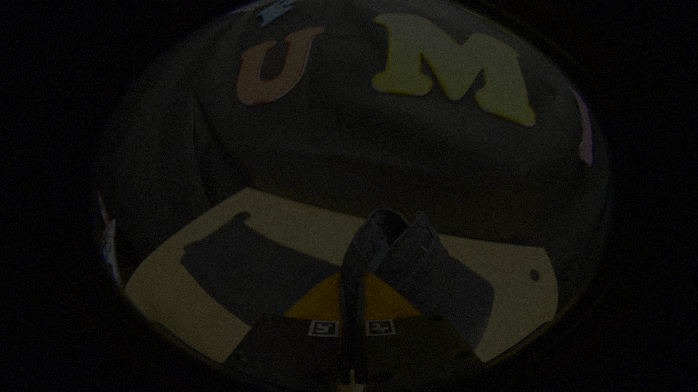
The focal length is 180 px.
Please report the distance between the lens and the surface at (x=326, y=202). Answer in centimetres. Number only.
53.1
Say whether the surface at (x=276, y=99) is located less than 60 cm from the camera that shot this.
Yes.
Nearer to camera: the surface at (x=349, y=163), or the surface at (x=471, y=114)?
surface at (x=471, y=114)
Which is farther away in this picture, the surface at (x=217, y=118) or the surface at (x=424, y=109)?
surface at (x=217, y=118)
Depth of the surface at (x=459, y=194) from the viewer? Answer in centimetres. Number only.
36.7
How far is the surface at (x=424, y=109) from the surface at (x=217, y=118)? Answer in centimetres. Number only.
74.3
